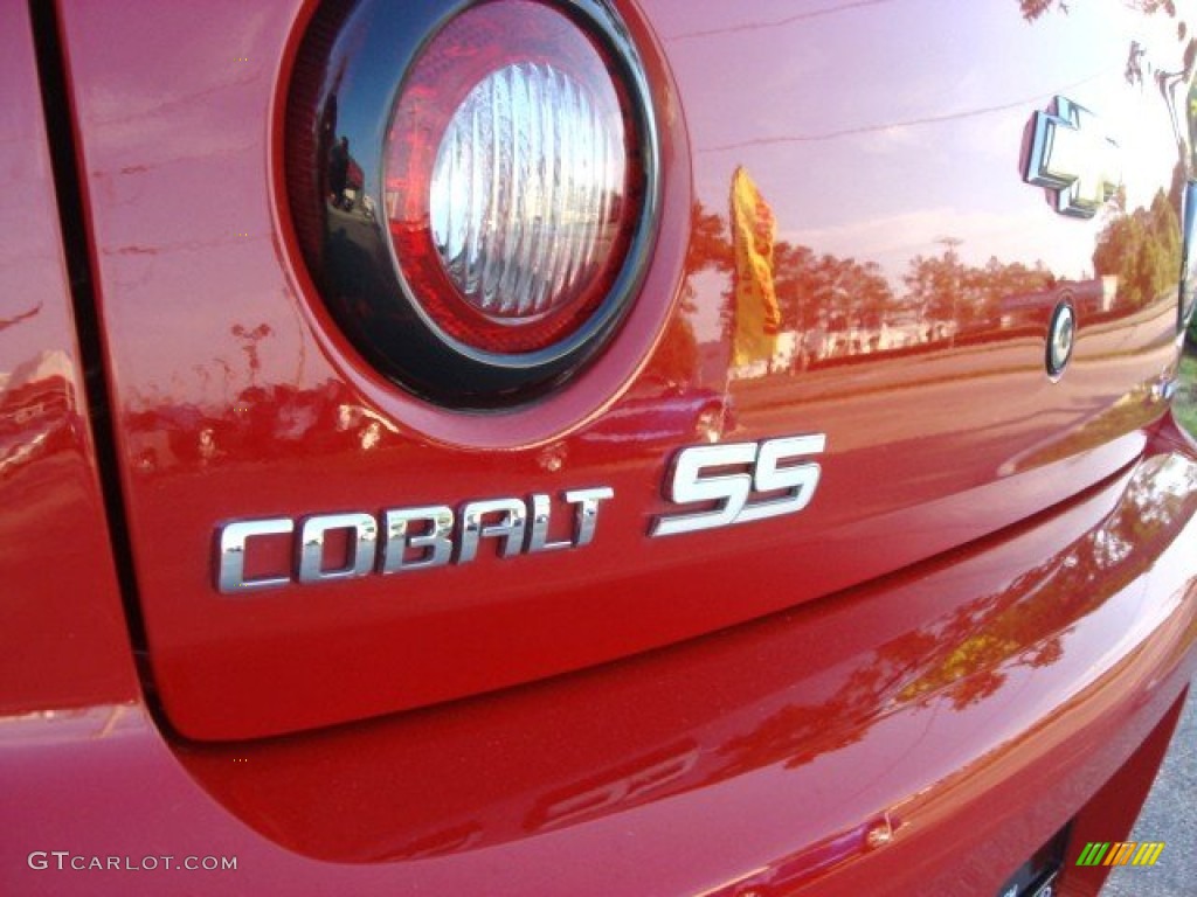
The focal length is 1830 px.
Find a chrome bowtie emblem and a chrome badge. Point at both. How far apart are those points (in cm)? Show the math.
Chrome bowtie emblem: pixel (1073, 159), depth ≈ 93.8 cm
Chrome badge: pixel (402, 540), depth ≈ 68.3 cm
Difference across the image ≈ 36.6 cm
Depth difference = 93.8 - 68.3 = 25.5 cm
Straight-line distance = √(difference across the image² + depth difference²) = √(36.6² + 25.5²) = 44.6 cm
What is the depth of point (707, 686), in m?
0.79
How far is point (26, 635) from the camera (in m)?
0.63
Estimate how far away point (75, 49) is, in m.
0.61
